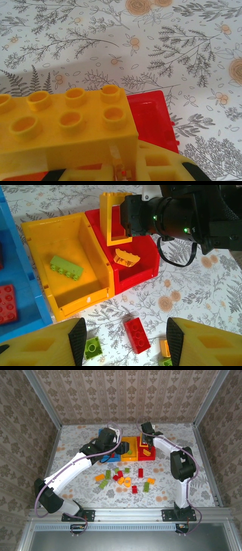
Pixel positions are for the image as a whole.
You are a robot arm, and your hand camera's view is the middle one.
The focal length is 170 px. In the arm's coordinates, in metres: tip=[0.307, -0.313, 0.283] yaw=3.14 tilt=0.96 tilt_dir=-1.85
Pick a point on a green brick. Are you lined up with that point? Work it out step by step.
Green brick: pixel (66, 268)
Spot straight below the gripper: (76, 340)
Error right in the picture ≈ -0.036 m
Error up in the picture ≈ 0.130 m
Picture right, in the arm's axes = (cos(yaw), sin(yaw)) = (cos(3.14), sin(3.14)) = (-1.000, 0.002)
Picture up, in the arm's axes = (-sin(yaw), cos(yaw)) = (-0.002, -1.000)
Move = error right × picture right + error up × picture up = -0.036 × (-1.000, 0.002) + 0.130 × (-0.002, -1.000) = (0.036, -0.130) m
Target = tip + move = (0.307, -0.313) + (0.036, -0.130) = (0.343, -0.443) m
Distance to move = √(0.036² + (-0.130)²) = 0.135 m
Lined up (within 0.02 m)? 0.135 ≥ 0.02, so no
